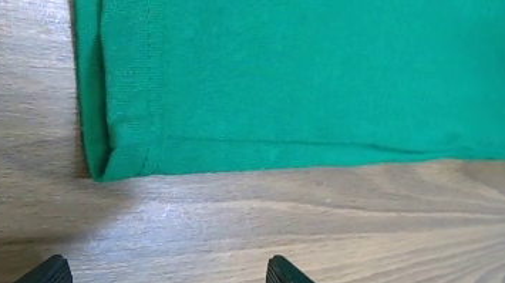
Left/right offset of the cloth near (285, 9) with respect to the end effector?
3.8 cm right
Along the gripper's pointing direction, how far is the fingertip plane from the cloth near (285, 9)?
8.3 cm
